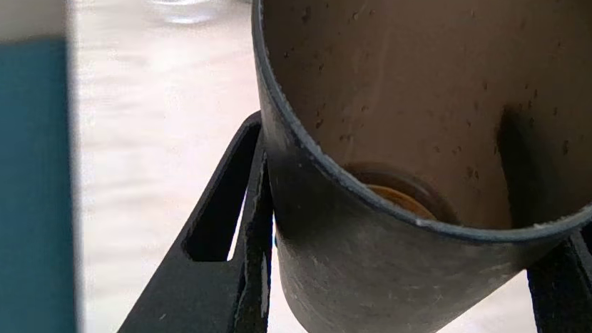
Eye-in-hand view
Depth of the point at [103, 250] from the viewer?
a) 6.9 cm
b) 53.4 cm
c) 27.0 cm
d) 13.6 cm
c

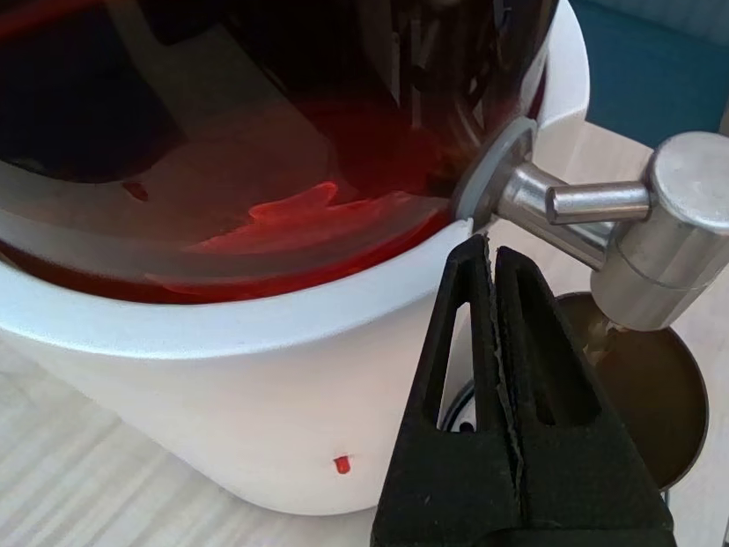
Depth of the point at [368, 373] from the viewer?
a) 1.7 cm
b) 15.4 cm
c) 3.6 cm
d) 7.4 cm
b

